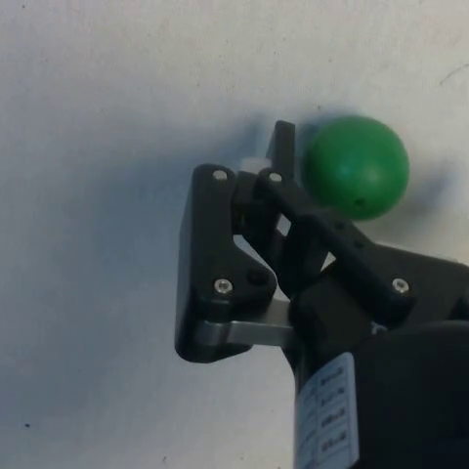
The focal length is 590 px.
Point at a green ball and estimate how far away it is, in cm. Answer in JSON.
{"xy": [357, 166], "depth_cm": 22.7}
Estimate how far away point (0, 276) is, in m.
0.285
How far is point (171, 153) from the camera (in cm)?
25.6
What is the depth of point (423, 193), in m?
0.280
